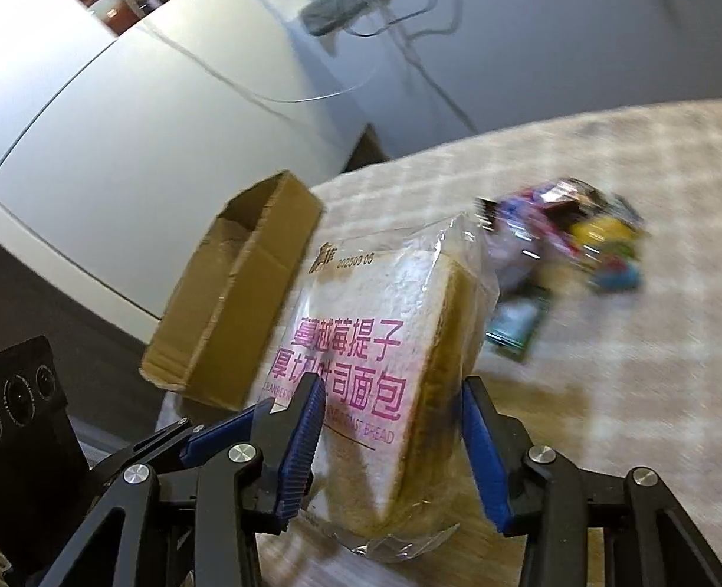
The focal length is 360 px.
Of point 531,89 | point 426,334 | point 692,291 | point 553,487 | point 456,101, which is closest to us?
point 553,487

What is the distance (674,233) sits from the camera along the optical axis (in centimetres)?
15.1

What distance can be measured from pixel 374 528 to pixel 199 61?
688 mm

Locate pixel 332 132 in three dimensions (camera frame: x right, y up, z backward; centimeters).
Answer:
(-6.6, 34.6, -73.0)

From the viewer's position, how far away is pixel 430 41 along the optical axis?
0.57m

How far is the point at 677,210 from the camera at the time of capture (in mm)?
153

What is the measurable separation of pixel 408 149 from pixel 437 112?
14.9cm

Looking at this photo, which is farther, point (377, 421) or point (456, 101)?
point (456, 101)

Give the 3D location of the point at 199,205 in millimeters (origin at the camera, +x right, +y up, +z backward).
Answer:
(-256, 138, -523)

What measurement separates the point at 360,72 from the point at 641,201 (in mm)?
695

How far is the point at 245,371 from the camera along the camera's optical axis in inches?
12.47

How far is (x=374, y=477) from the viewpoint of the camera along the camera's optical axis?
9.9cm

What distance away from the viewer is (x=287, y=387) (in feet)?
0.47

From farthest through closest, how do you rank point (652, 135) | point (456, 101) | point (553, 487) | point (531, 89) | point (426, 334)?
point (456, 101), point (531, 89), point (652, 135), point (426, 334), point (553, 487)

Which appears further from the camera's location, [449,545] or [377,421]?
[449,545]

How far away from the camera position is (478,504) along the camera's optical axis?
15.4 centimetres

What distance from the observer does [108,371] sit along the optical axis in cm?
50.7

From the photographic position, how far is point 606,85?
47.7cm

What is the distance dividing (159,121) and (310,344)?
1.716 feet

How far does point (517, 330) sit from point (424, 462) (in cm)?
11.1

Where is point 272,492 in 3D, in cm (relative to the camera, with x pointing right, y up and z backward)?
(-1.9, -4.2, -6.7)

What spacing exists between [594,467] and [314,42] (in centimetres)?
83.9
